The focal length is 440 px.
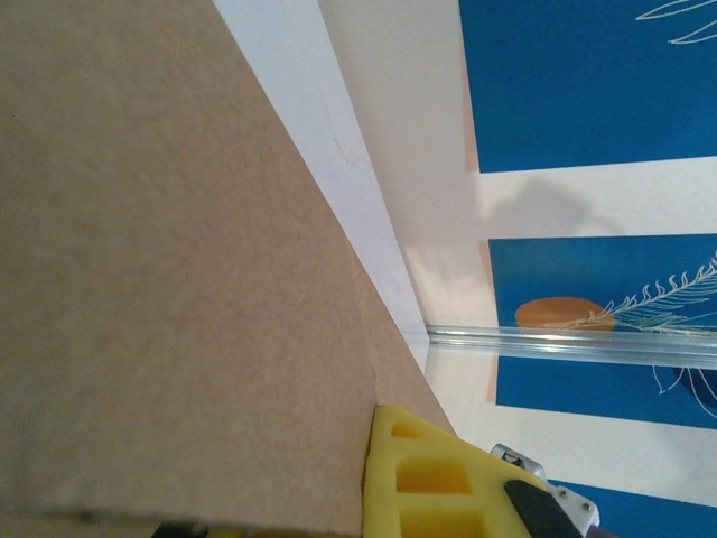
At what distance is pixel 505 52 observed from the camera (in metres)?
0.427

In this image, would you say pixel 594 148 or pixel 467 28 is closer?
pixel 467 28

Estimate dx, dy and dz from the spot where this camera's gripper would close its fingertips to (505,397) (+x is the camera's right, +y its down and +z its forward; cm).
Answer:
(26.0, 19.5, 68.9)

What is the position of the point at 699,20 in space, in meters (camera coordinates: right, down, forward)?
(0.289, -0.210, 0.372)

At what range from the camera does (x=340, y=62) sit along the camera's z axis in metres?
0.472

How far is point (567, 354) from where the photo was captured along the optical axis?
2.585ft

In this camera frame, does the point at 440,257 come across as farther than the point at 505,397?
No

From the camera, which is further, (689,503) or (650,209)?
(689,503)

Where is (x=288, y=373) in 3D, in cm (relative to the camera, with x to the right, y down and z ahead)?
(-0.9, 1.4, 5.9)

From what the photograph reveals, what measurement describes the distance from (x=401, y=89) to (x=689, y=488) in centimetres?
68.6

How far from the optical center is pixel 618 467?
0.669m

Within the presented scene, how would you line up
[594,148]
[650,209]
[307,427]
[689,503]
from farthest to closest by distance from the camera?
[689,503]
[650,209]
[594,148]
[307,427]

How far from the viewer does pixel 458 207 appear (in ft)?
1.992

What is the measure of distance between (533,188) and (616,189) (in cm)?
9.4

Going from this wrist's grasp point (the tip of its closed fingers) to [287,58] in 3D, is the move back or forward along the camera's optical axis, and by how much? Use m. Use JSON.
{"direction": "forward", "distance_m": 0.269}

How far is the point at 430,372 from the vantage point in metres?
0.848

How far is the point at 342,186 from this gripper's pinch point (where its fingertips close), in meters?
0.391

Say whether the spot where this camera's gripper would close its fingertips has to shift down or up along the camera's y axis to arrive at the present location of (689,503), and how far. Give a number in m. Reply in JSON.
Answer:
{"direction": "down", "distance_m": 0.299}

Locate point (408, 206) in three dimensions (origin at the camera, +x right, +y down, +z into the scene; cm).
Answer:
(7.0, -8.7, 62.6)

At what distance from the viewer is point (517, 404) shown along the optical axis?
76.9 cm

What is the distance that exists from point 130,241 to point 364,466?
4.8 cm

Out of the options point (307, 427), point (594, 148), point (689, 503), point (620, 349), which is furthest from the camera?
point (620, 349)

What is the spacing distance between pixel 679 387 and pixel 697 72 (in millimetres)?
526

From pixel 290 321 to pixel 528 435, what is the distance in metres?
0.781

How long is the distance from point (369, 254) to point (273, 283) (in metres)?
0.479

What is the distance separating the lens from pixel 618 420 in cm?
70.7

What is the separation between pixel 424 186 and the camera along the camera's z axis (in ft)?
1.930
